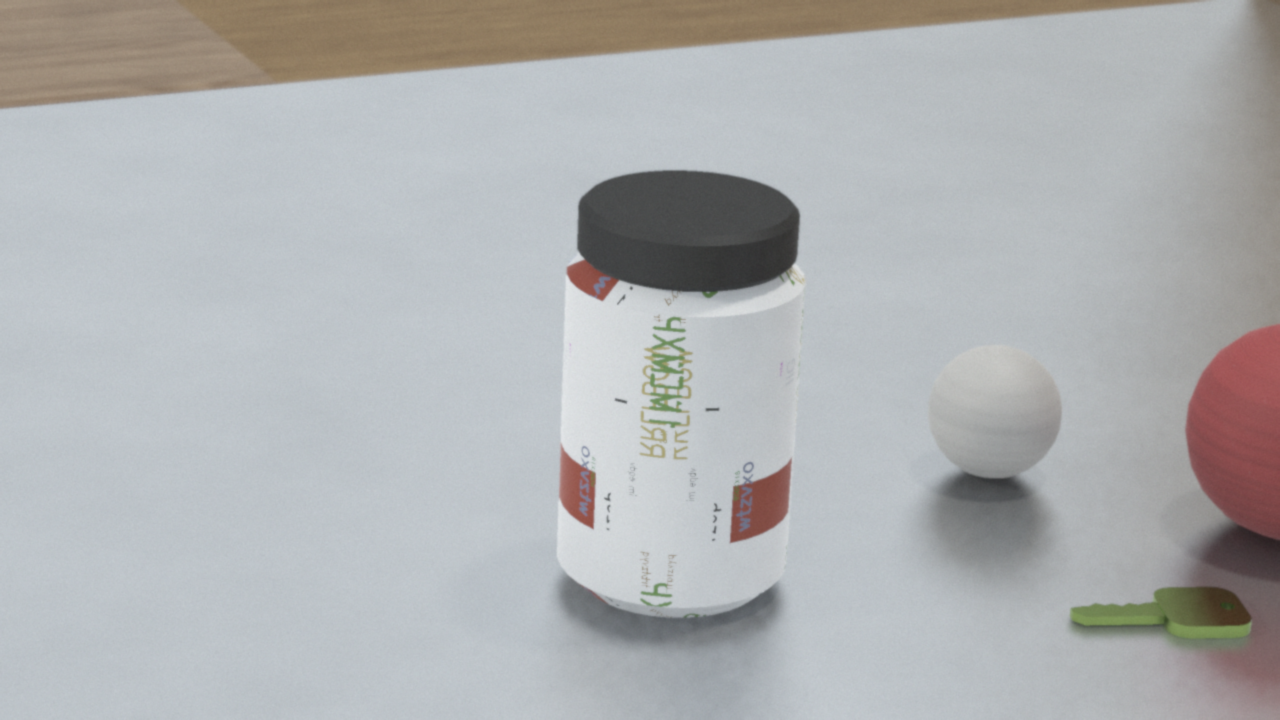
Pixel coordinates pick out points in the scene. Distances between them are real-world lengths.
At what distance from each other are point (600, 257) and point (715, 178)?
0.163 feet

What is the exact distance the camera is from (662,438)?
0.685 m

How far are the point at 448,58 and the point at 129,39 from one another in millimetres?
1470

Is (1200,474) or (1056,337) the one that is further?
(1056,337)

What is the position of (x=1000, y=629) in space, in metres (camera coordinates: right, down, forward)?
(0.096, 0.072, 0.711)

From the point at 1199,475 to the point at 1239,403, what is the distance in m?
0.029

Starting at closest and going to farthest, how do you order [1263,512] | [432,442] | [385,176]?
[1263,512]
[432,442]
[385,176]

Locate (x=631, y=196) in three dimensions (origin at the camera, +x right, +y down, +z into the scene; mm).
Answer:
(-2, -43, 695)

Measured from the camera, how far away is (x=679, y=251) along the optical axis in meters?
0.668

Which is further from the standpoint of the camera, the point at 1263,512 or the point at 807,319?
the point at 807,319

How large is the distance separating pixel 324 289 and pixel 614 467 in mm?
263

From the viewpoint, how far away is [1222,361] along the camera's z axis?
0.760 metres

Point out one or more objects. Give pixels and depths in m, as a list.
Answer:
- ball (994, 411): 0.780 m
- key (1177, 613): 0.717 m

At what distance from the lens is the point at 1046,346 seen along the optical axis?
0.907 m

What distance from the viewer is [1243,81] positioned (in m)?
1.232

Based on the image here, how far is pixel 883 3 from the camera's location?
159.38 inches

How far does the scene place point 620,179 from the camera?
2.324 feet

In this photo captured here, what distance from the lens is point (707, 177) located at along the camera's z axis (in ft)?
2.340
